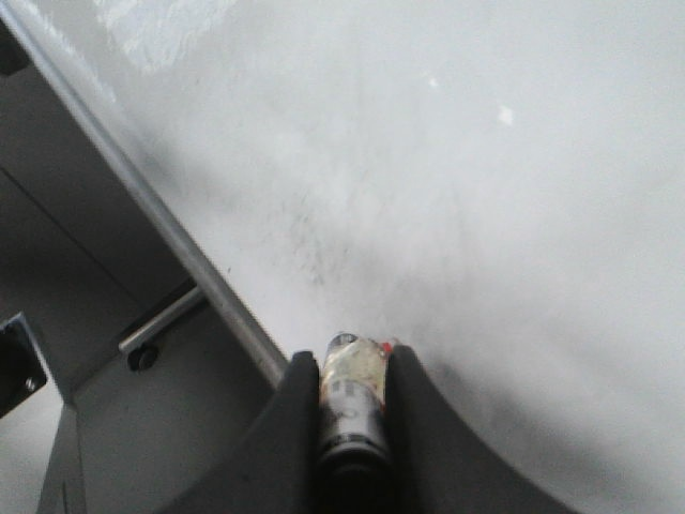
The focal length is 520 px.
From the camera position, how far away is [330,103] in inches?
10.52

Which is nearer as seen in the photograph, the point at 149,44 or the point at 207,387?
the point at 149,44

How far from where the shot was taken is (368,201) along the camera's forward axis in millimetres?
254

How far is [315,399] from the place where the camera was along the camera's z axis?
9.7cm

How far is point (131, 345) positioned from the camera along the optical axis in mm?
1360

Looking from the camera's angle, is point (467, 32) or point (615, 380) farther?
point (467, 32)

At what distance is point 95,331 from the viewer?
131.4cm

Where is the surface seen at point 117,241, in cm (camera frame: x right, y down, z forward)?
(-50.2, -1.0, 115.3)

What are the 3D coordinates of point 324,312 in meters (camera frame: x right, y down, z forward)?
(-0.012, 0.036, 0.282)

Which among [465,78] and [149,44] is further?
[149,44]

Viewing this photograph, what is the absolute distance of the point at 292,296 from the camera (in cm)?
30.0

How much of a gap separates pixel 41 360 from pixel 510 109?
0.437 meters

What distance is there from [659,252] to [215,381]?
1.257 meters

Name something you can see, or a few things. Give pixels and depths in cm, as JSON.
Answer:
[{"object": "marker", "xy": [352, 389], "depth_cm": 10.3}]

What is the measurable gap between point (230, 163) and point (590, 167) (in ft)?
0.732

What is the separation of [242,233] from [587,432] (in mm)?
221

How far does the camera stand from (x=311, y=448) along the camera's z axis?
8.9cm

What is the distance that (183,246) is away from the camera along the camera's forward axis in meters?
0.377
